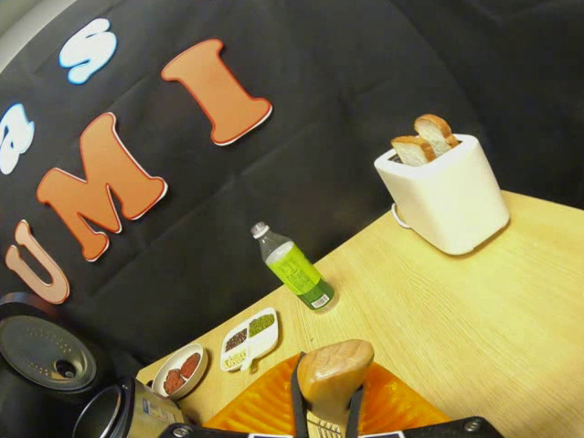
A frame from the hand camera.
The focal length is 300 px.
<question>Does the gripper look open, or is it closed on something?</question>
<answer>Closed on a brown object</answer>
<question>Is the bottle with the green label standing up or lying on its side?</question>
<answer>Standing upright</answer>
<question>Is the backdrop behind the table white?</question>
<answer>No, the backdrop is black.</answer>
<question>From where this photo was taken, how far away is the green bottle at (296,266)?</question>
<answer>Around 0.492 m.</answer>
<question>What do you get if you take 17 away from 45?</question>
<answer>28</answer>
